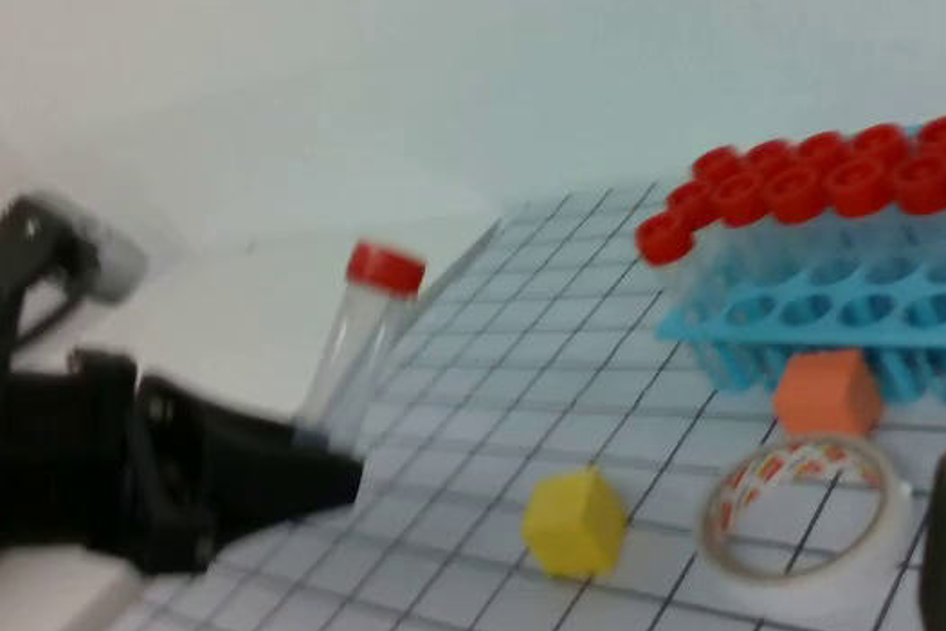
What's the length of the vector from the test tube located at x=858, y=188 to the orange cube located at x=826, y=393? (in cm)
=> ~8.5 cm
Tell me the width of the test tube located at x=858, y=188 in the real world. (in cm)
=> ~2.2 cm
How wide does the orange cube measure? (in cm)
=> ~4.3 cm
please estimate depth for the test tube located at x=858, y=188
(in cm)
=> ~44.6 cm
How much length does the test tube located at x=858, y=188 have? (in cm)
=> ~4.2 cm
